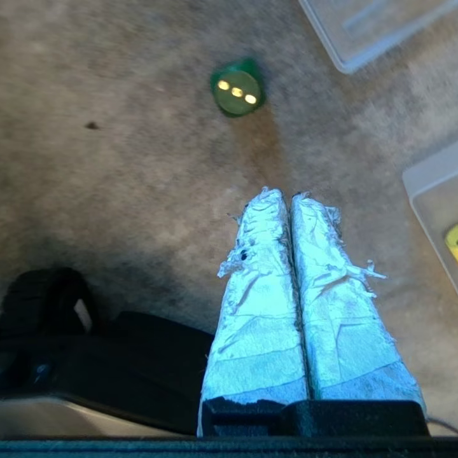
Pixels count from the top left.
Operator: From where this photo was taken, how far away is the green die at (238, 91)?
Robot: around 41.2 centimeters
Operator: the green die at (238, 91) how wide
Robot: around 4.9 centimeters
